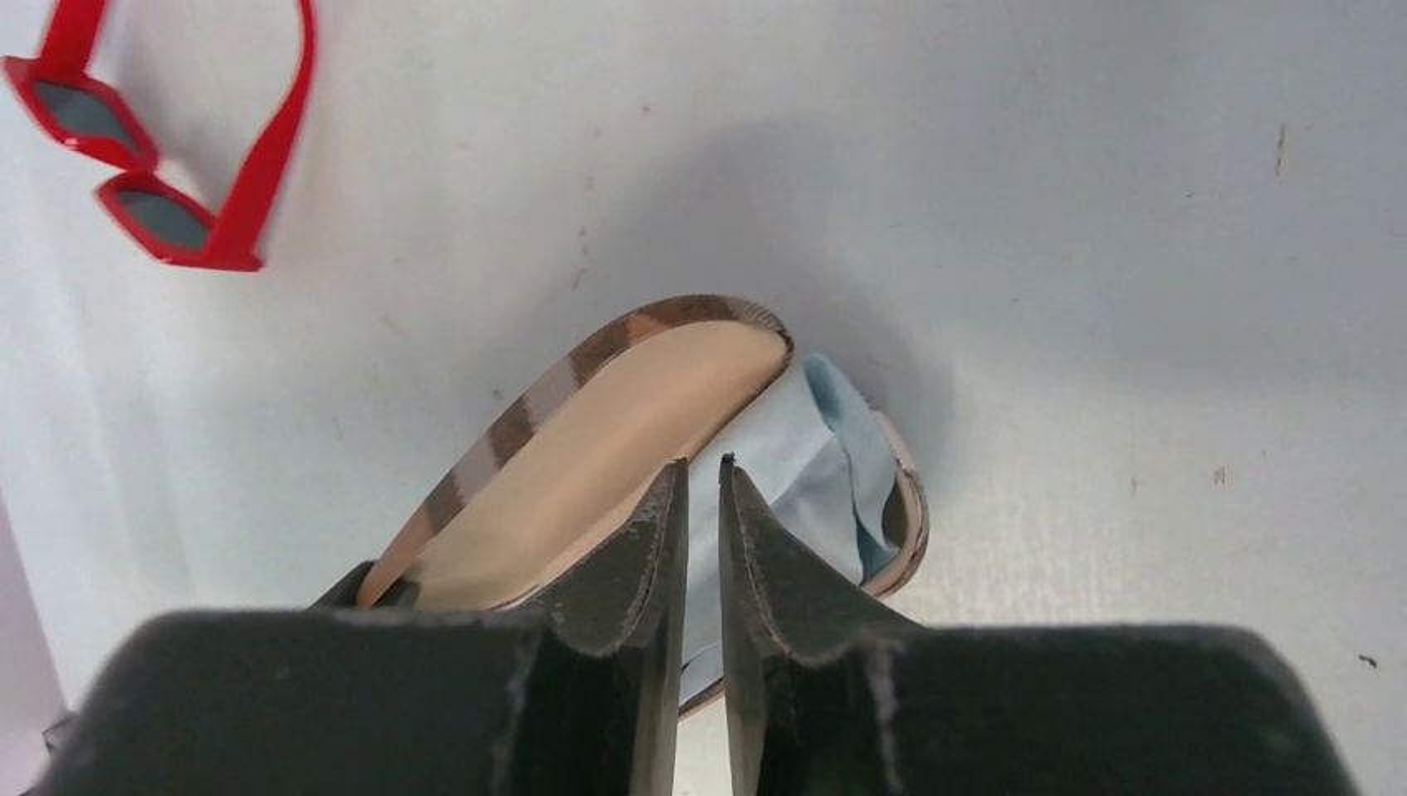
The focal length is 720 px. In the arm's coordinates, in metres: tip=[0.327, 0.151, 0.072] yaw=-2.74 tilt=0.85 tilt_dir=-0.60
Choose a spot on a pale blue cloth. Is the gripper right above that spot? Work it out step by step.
Pale blue cloth: pixel (822, 446)
Going straight down, the gripper lands at: (788, 435)
Error right in the picture: about 0.009 m
Error up in the picture: about -0.002 m
Picture right, in the arm's axes = (cos(yaw), sin(yaw)) = (cos(-2.74), sin(-2.74)) = (-0.920, -0.391)
Picture up, in the arm's axes = (-sin(yaw), cos(yaw)) = (0.391, -0.920)
Move = error right * picture right + error up * picture up = 0.009 * (-0.920, -0.391) + (-0.002) * (0.391, -0.920) = (-0.009, -0.002) m
Goal = tip + move = (0.327, 0.151) + (-0.009, -0.002) = (0.318, 0.149) m
Length of the move = sqrt((-0.009)^2 + (-0.002)^2) = 0.009 m
Lined up (within 0.02 m)? 0.009 < 0.02, so yes
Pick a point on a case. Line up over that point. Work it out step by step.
Case: pixel (606, 440)
Going straight down, the gripper lands at: (788, 435)
Error right in the picture: about -0.048 m
Error up in the picture: about -0.005 m
Picture right, in the arm's axes = (cos(yaw), sin(yaw)) = (cos(-2.74), sin(-2.74)) = (-0.920, -0.391)
Picture up, in the arm's axes = (-sin(yaw), cos(yaw)) = (0.391, -0.920)
Move = error right * picture right + error up * picture up = -0.048 * (-0.920, -0.391) + (-0.005) * (0.391, -0.920) = (0.042, 0.023) m
Goal = tip + move = (0.327, 0.151) + (0.042, 0.023) = (0.369, 0.174) m
Length of the move = sqrt(0.042^2 + 0.023^2) = 0.048 m
Already lined up (within 0.02 m)? 0.048 >= 0.02, so no
